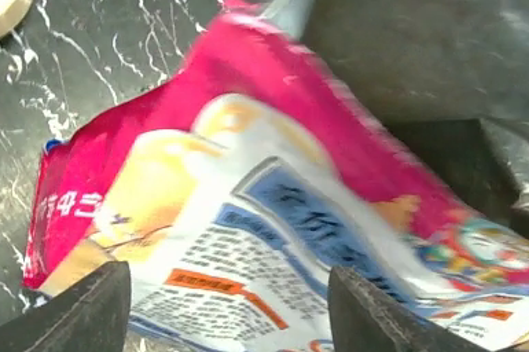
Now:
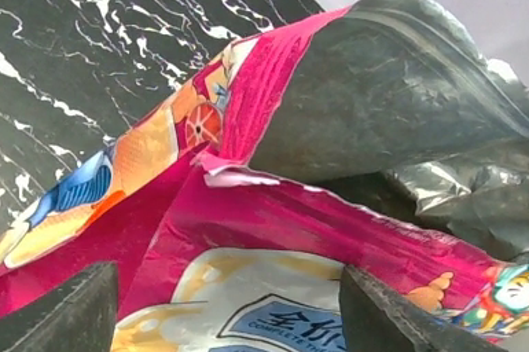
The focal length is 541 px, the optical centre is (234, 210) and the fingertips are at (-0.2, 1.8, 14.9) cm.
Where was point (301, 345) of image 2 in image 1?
[302, 233]
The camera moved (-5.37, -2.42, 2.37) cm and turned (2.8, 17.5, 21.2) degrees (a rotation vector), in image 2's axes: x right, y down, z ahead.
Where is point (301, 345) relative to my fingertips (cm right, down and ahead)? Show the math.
Match in image 1: (302, 233)
Lens distortion: small
Without the rotation = (302, 233) rotated by (-2.8, -17.5, -21.2) degrees = (148, 264)
Shift in x = 148 - 301 = -153 px
Pixels from centre = 148 - 234 = -86 px
Depth = (focal length · move right - pixels from centre · move ahead) / shift = (541 · (-5.37) - (-86) · 2.37) / (-153) = (-2905.17 - (-203.82)) / (-153) = -2701.35 / (-153) = 17.7 cm
Right of the camera = (x - centre x) · depth / focal length = (301 - 234) · 17.7 / 541 = 2.2 cm
Down from the camera = (y - centre y) · depth / focal length = (345 - 210) · 17.7 / 541 = 4.4 cm
Offset = (right, down, depth) - fingertips = (2.2, 4.4, 17.7) - (-0.2, 1.8, 14.9) = (2.4, 2.6, 2.8) cm
Between the fingers? no
